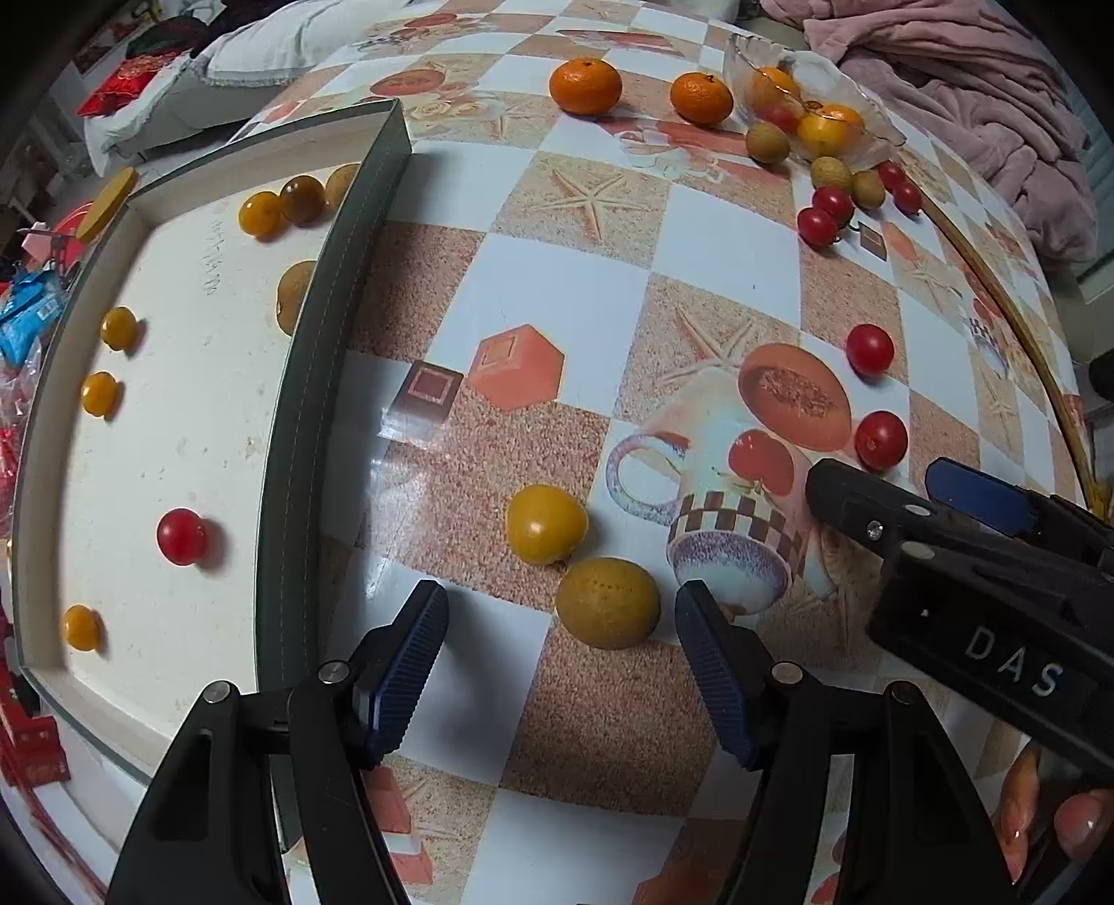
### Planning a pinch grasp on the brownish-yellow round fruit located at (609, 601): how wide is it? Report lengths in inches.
1.1 inches

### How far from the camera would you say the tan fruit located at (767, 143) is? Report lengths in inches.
6.2 inches

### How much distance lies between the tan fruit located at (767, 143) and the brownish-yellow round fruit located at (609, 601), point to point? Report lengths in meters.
0.235 meters

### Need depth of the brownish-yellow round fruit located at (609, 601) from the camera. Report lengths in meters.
0.104 meters

